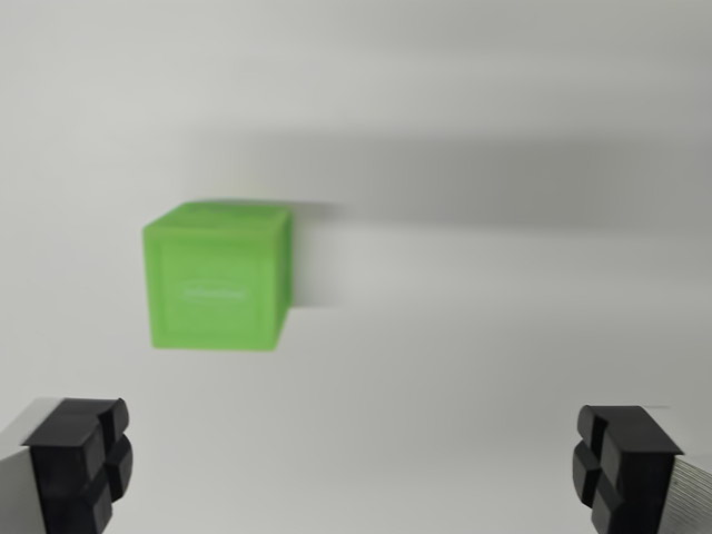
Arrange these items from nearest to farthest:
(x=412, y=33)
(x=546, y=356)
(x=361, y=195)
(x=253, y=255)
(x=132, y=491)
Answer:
(x=253, y=255) → (x=412, y=33) → (x=361, y=195) → (x=546, y=356) → (x=132, y=491)

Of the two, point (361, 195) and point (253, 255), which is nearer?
point (253, 255)

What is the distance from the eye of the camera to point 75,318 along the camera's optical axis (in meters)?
0.296

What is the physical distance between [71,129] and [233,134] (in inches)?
2.98

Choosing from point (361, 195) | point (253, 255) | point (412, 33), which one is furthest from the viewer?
point (361, 195)

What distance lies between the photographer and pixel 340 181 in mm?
274

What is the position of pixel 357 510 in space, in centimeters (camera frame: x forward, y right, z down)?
(33.0, -0.3, 14.0)

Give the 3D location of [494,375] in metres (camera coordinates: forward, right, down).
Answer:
(0.303, 0.070, 0.057)

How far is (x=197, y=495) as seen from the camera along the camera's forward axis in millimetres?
328

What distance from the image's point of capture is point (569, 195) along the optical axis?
275mm

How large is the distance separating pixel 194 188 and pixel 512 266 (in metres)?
0.163

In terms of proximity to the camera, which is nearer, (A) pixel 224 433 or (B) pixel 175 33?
(B) pixel 175 33

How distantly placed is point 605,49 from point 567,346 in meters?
0.146

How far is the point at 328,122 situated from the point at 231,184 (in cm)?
5.6

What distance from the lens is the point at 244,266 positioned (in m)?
0.233

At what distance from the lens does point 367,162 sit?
0.271 m

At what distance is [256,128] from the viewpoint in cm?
26.7

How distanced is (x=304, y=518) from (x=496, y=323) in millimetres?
162

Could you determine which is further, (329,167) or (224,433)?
(224,433)

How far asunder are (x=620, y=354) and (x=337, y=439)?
0.159m

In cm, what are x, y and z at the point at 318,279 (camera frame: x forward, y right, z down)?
(28.8, -2.3, 0.5)

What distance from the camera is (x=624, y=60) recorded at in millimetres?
257

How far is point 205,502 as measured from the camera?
330 mm
